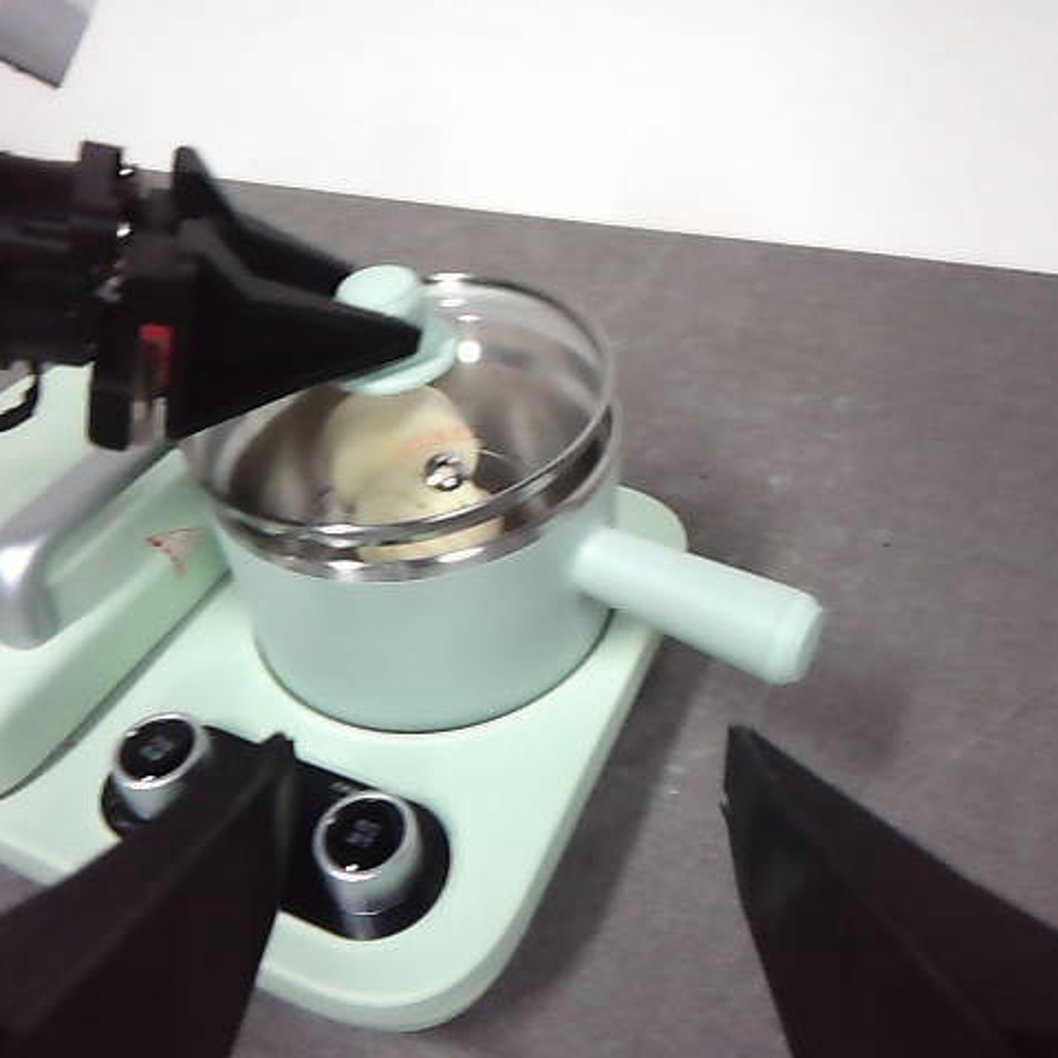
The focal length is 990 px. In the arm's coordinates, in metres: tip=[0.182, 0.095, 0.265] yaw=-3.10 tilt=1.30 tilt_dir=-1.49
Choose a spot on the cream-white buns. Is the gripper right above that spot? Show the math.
Cream-white buns: pixel (406, 459)
Spot straight below the gripper: below the image
Gap right in the image: about -0.047 m
Gap up in the image: about 0.209 m
Image right, in the arm's axes = (cos(yaw), sin(yaw)) = (cos(-3.10), sin(-3.10)) = (-0.999, -0.042)
Image up, in the arm's axes = (-sin(yaw), cos(yaw)) = (0.042, -0.999)
Move = gap right * image right + gap up * image up = -0.047 * (-0.999, -0.042) + 0.209 * (0.042, -0.999) = (0.056, -0.207) m
New position = tip + move = (0.182, 0.095) + (0.056, -0.207) = (0.238, -0.112) m
Length of the move = sqrt(0.056^2 + (-0.207)^2) = 0.214 m
Lined up (within 0.02 m)? 0.214 >= 0.02, so no
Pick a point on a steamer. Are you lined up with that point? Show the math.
Steamer: pixel (411, 627)
Spot straight below the gripper: below the image
Gap right in the image: about -0.049 m
Gap up in the image: about 0.163 m
Image right, in the arm's axes = (cos(yaw), sin(yaw)) = (cos(-3.10), sin(-3.10)) = (-0.999, -0.042)
Image up, in the arm's axes = (-sin(yaw), cos(yaw)) = (0.042, -0.999)
Move = gap right * image right + gap up * image up = -0.049 * (-0.999, -0.042) + 0.163 * (0.042, -0.999) = (0.056, -0.161) m
New position = tip + move = (0.182, 0.095) + (0.056, -0.161) = (0.238, -0.066) m
Length of the move = sqrt(0.056^2 + (-0.161)^2) = 0.170 m
Lined up (within 0.02 m)? 0.170 >= 0.02, so no
